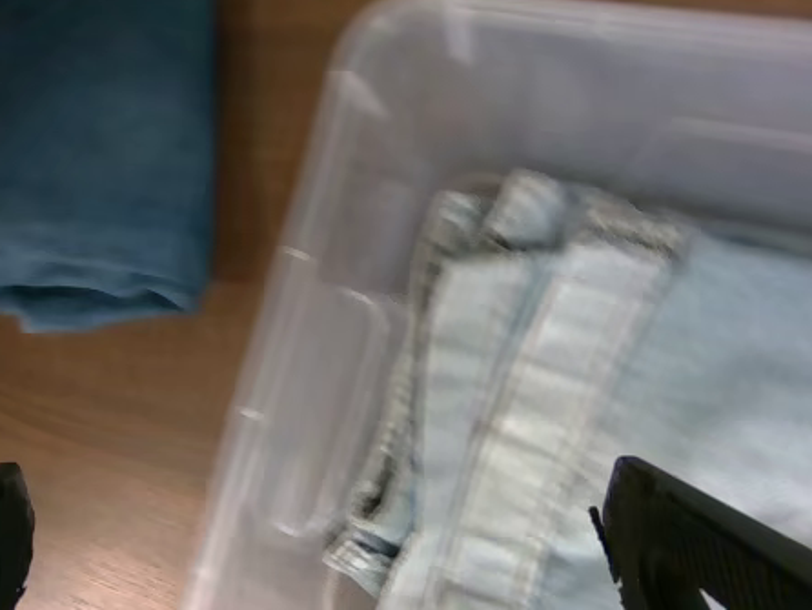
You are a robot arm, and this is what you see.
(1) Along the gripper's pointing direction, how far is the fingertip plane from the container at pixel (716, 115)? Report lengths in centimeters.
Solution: The forward offset of the container from the gripper's fingertips along the gripper's pointing direction is 10.7 centimeters.
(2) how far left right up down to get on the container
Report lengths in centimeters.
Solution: In its own frame, the gripper should go toward the container by 11.6 centimeters right and 4.1 centimeters up.
